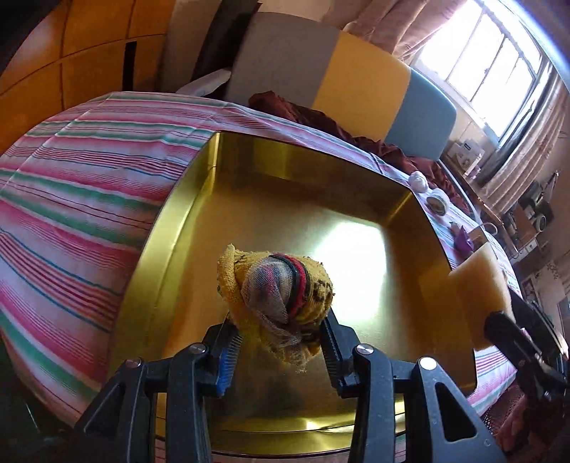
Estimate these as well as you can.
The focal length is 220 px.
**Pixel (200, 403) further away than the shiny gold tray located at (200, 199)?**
No.

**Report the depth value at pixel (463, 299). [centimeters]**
~16.1 cm.

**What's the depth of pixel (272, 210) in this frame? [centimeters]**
~23.6 cm.

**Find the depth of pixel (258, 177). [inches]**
~10.4 in.

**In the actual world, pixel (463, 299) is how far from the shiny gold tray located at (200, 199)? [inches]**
~11.6 in.

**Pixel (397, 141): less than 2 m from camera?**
Yes.

